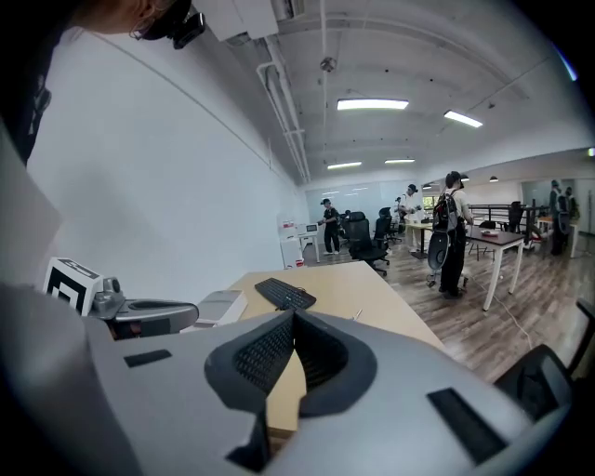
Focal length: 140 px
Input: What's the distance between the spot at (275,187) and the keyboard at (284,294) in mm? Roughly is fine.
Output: Looks like 2166mm.
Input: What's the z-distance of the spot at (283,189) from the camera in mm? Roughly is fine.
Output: About 2979mm from the camera.
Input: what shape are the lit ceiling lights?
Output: Long thin rectangles
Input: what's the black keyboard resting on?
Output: A light wooden desk
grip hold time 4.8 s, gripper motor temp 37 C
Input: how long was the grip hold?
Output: 4.8 s
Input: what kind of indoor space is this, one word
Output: Office
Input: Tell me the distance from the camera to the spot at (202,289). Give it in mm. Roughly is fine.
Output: It's roughly 693mm from the lens.
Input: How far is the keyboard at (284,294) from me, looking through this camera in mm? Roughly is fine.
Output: Roughly 702mm from the viewpoint.
